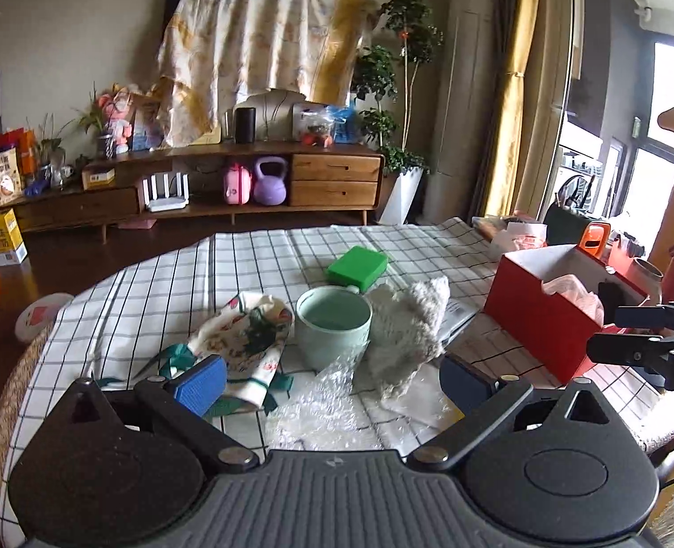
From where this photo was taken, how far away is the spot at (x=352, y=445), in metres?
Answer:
About 0.288 m.
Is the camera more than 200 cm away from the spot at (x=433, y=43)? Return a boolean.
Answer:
False
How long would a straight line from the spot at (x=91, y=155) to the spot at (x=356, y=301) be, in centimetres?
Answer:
About 196.7 cm.
